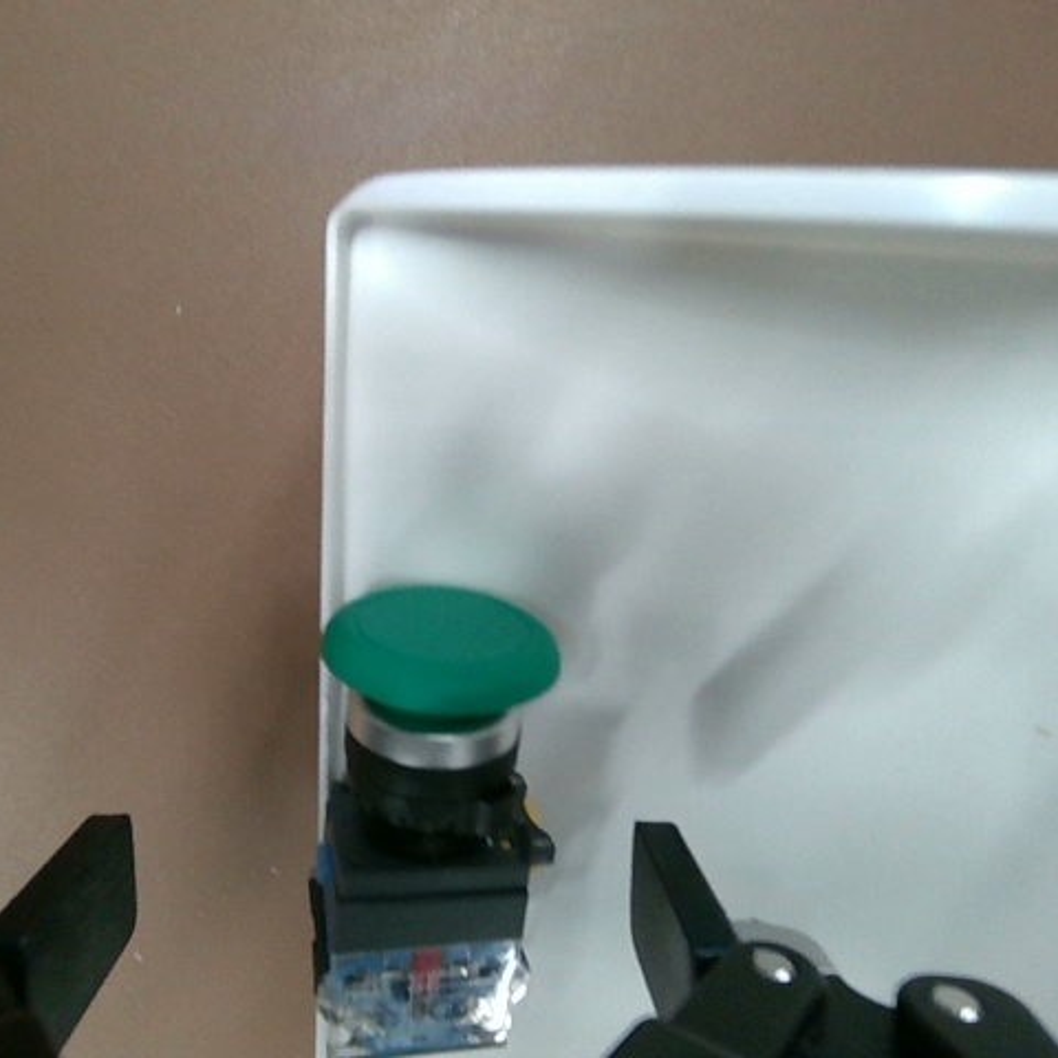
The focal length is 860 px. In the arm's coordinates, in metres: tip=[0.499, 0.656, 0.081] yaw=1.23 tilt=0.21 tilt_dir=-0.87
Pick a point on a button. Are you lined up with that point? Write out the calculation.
Button: at (437, 827)
Going straight down, the gripper lands at: (390, 842)
Error right in the picture ≈ 0.011 m
Error up in the picture ≈ 0.011 m
Picture right, in the arm's axes = (cos(yaw), sin(yaw)) = (cos(1.23), sin(1.23)) = (0.334, 0.942)
Picture up, in the arm's axes = (-sin(yaw), cos(yaw)) = (-0.942, 0.334)
Move = error right · picture right + error up · picture up = 0.011 · (0.334, 0.942) + 0.011 · (-0.942, 0.334) = (-0.007, 0.014) m
New position = tip + move = (0.499, 0.656) + (-0.007, 0.014) = (0.492, 0.670) m
Length of the move = √((-0.007)² + 0.014²) = 0.016 m
Lined up (within 0.02 m)? 0.016 < 0.02, so yes
